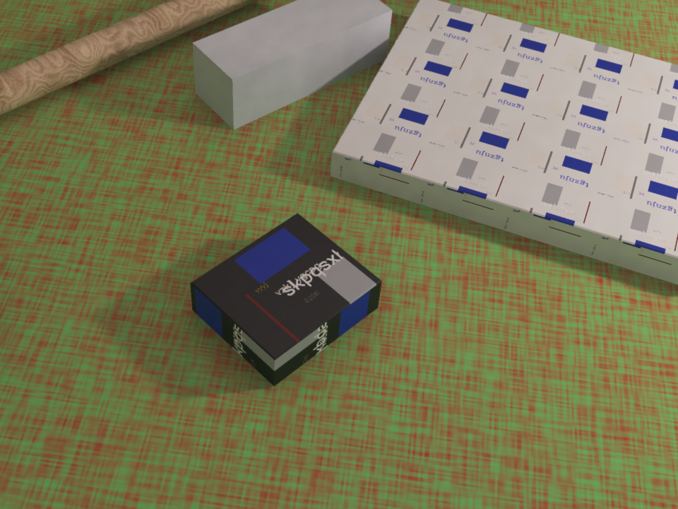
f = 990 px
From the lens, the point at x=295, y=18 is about 26.9 inches away.
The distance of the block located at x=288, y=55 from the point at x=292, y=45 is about 0.4 inches.
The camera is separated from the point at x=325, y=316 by 21.1 inches.
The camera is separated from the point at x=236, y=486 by 19.5 inches.
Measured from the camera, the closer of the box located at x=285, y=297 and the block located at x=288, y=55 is the box.
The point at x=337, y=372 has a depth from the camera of 21.4 inches.
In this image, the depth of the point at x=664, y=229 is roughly 23.6 inches.
